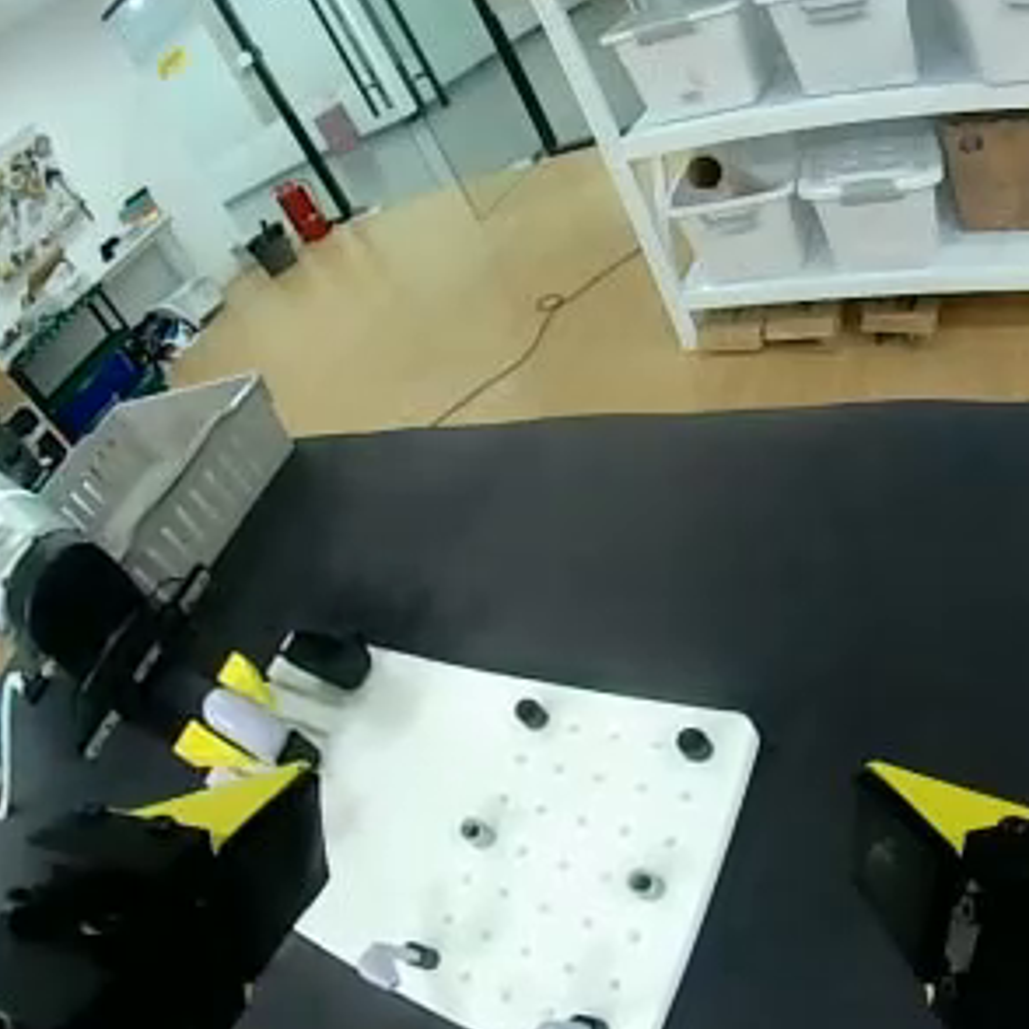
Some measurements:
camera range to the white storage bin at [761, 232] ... 1.535 m
